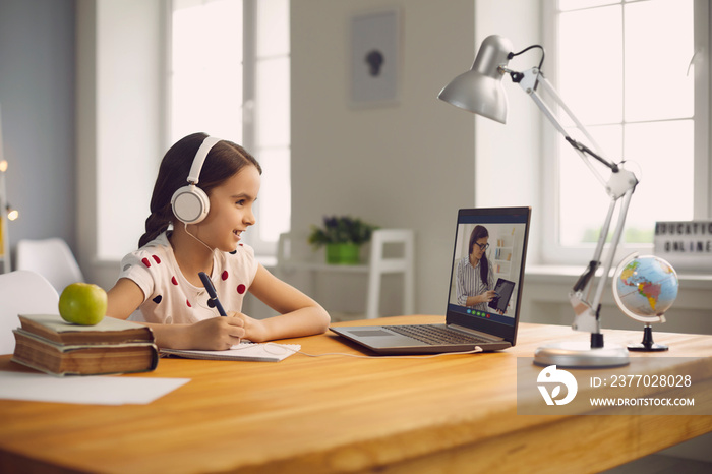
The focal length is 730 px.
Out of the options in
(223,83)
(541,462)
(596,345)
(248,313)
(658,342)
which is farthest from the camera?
(223,83)

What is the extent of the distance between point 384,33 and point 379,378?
2.39m

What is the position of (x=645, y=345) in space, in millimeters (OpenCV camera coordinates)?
(496, 186, 1251)

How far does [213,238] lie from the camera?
61.5 inches

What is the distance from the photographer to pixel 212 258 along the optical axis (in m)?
1.67

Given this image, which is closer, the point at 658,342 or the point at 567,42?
the point at 658,342

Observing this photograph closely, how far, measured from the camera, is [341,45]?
10.8 ft

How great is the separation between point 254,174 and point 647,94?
6.03ft

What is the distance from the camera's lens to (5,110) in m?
4.22

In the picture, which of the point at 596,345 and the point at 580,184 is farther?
the point at 580,184

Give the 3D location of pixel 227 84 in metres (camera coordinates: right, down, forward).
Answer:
(-0.75, -0.89, 4.27)

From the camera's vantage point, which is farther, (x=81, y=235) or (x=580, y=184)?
(x=81, y=235)

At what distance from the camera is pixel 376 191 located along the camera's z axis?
3.18 meters

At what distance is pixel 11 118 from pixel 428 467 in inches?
164

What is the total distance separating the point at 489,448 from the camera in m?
0.82

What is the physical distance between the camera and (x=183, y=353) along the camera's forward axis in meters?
1.18

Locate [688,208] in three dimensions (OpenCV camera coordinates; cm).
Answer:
(122, -11, 268)

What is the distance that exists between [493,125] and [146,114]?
8.41ft

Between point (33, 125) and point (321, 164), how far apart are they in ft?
6.75

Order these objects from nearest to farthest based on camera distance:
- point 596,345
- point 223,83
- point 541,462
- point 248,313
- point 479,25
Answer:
1. point 541,462
2. point 596,345
3. point 479,25
4. point 248,313
5. point 223,83

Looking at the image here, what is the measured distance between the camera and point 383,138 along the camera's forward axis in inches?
124

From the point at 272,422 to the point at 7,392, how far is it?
0.37 m

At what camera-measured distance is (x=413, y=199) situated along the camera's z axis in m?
3.05
